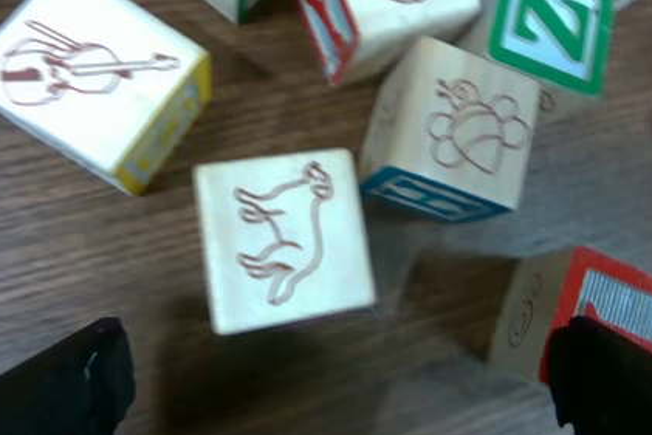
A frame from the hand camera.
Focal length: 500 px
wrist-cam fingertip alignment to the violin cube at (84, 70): Left 4.9cm; up 4.7cm
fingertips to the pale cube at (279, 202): 3.0cm
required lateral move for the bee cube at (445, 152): Right
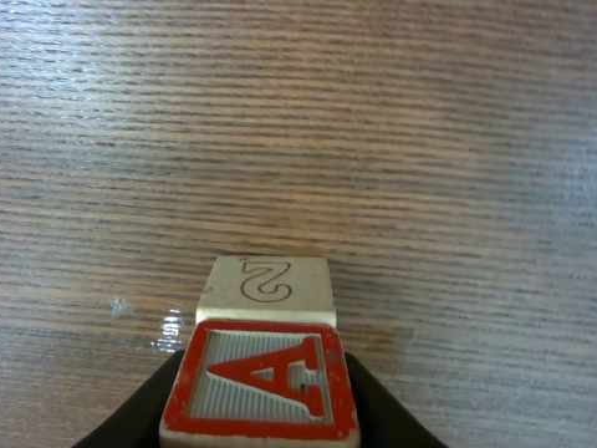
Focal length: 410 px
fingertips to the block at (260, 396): 2.6cm
